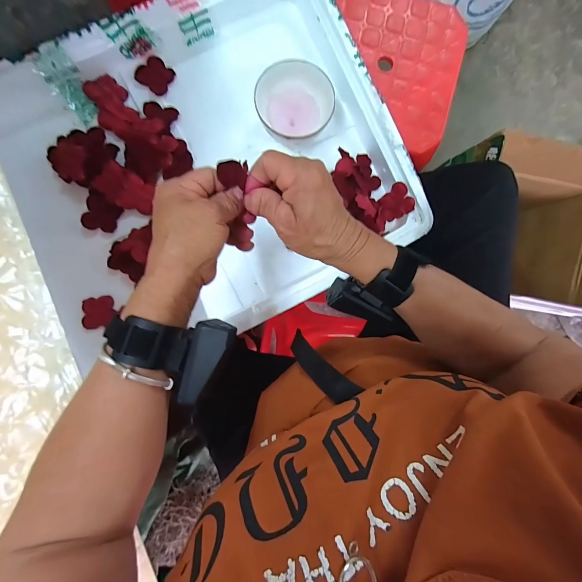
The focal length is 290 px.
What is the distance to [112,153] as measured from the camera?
41.9 centimetres

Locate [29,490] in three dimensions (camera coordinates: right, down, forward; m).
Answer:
(-0.177, 0.134, 0.197)

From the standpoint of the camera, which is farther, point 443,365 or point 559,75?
point 559,75

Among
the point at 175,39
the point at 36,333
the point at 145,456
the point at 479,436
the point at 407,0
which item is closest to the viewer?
the point at 479,436

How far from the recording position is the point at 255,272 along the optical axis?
46.4 centimetres

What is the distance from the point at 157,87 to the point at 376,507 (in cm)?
56.2

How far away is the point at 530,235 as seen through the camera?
74.9 centimetres

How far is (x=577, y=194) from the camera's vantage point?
25.04 inches

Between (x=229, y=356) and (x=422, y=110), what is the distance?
553mm

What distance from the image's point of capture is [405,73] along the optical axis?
50.9 cm

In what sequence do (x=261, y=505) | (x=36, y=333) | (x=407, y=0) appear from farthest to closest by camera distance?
(x=407, y=0) → (x=36, y=333) → (x=261, y=505)

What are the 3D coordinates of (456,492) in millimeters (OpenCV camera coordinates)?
(74, 90, 130)

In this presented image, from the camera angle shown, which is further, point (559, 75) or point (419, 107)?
point (559, 75)

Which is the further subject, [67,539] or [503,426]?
[67,539]

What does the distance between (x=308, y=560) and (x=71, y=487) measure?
16.0 cm

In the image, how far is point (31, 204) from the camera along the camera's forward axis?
1.297 feet

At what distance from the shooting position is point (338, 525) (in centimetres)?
15.8

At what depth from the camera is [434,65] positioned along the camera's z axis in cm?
52.0

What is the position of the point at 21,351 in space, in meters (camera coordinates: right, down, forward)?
(-0.231, 0.052, 0.249)

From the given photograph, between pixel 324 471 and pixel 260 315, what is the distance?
253 mm

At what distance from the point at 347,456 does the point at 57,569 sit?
0.585 ft

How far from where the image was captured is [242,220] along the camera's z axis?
28.7cm

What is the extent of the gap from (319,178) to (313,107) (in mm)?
286
